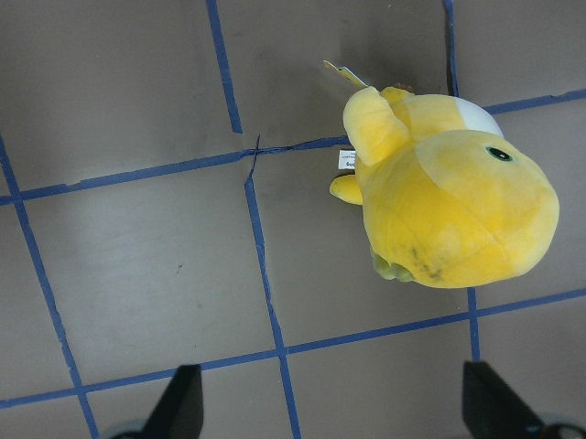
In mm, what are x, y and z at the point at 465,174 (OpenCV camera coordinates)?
(102, -28, 253)

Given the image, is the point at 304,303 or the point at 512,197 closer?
the point at 512,197

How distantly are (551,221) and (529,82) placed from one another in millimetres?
276

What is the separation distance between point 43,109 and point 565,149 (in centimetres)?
56.9

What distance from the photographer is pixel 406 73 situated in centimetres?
45.0

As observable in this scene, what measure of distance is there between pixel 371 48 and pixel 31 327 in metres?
0.491

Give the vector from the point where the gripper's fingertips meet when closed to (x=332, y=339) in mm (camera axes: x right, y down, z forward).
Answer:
(34, 86, 354)

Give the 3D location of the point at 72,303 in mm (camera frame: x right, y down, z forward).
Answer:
(-253, 94, 485)

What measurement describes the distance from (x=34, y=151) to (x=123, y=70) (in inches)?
5.04

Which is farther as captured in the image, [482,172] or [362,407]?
[362,407]

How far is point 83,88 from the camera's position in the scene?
435mm

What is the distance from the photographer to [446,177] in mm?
256

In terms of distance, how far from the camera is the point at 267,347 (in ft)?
1.677

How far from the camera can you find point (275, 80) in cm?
44.4

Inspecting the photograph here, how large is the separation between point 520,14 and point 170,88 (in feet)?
1.230

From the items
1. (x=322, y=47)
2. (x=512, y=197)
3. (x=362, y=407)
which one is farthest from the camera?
(x=362, y=407)

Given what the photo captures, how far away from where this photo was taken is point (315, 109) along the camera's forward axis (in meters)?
0.453

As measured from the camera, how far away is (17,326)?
0.487 metres

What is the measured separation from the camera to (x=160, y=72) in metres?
0.436

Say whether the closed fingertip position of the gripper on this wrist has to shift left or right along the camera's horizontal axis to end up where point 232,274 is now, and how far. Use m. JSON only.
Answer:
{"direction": "left", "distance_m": 0.084}

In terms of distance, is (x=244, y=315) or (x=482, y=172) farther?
(x=244, y=315)

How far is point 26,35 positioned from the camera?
0.421m

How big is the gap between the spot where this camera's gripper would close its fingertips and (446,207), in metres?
0.140

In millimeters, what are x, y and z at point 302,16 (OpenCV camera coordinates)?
(9, -209, 432)

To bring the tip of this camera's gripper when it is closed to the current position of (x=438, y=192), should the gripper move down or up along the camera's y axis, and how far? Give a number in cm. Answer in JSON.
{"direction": "up", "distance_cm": 7.5}

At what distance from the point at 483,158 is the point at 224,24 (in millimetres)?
301

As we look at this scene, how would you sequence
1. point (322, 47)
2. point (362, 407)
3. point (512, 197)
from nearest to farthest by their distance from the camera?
point (512, 197) → point (322, 47) → point (362, 407)
